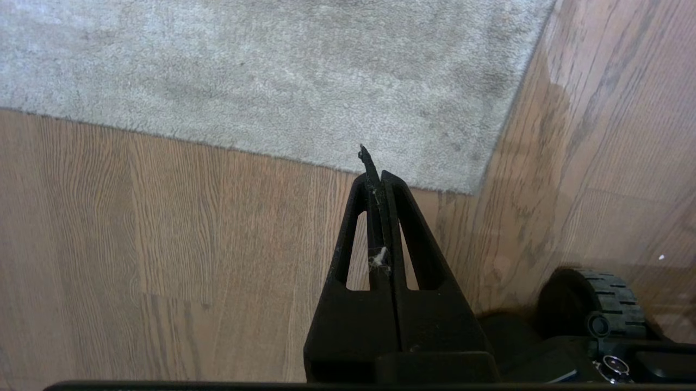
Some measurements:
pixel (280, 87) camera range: 443 millimeters
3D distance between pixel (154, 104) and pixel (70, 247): 314 millimeters
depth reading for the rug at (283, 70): 435 millimeters
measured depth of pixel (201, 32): 419 millimeters
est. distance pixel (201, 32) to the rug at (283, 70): 105 millimeters
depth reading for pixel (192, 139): 474 millimeters
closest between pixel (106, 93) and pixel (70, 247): Pixel (106, 93)
